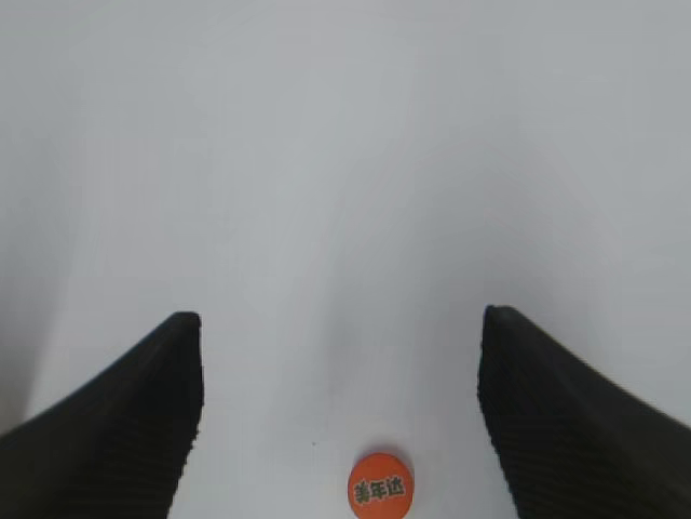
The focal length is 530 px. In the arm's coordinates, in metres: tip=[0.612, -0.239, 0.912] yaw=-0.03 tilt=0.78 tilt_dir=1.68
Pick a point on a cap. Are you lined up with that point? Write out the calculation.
Cap: pixel (380, 489)
Spot straight below the gripper: (376, 392)
Offset right in the image ~ 0.001 m
Offset up in the image ~ -0.040 m
Image right, in the arm's axes = (cos(yaw), sin(yaw)) = (cos(-0.03), sin(-0.03)) = (1.000, -0.030)
Image up, in the arm's axes = (-sin(yaw), cos(yaw)) = (0.030, 1.000)
Move = offset right * image right + offset up * image up = 0.001 * (1.000, -0.030) + (-0.040) * (0.030, 1.000) = (0.000, -0.040) m
Target = tip + move = (0.612, -0.239) + (0.000, -0.040) = (0.612, -0.279) m
Distance to move = sqrt(0.000**2 + (-0.040)**2) = 0.040 m
Lined up (within 0.02 m)? 0.040 >= 0.02, so no
